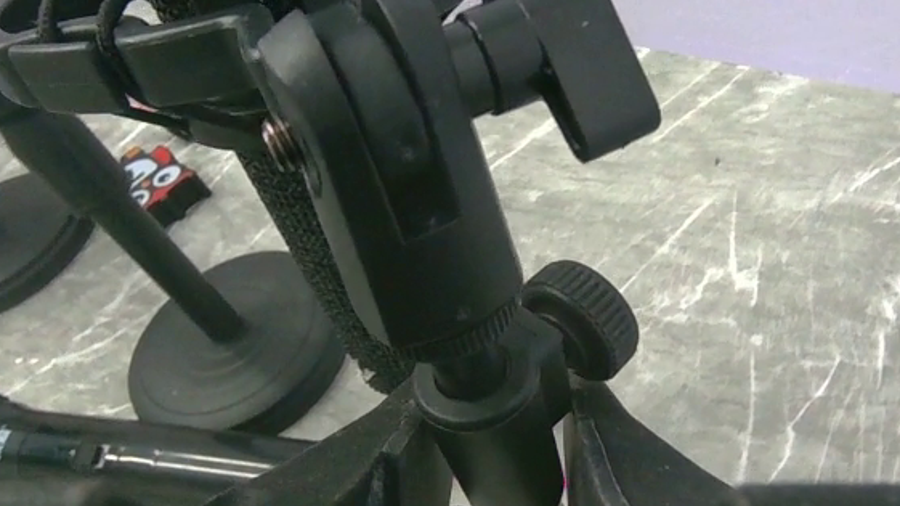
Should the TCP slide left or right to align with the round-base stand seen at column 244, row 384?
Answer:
Left.
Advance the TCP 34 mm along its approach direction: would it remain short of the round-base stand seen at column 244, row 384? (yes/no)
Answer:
Yes.
